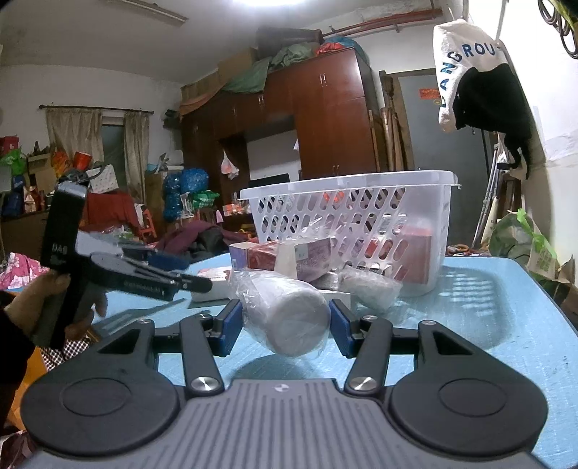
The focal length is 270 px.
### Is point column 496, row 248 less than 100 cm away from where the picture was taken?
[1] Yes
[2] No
1

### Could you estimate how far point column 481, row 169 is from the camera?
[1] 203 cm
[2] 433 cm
1

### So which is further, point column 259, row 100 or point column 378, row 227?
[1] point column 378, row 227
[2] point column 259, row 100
2

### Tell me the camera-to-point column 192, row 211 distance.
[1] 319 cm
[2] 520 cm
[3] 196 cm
1

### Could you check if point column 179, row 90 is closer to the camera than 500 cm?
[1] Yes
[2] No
1

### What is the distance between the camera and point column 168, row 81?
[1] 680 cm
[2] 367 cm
2

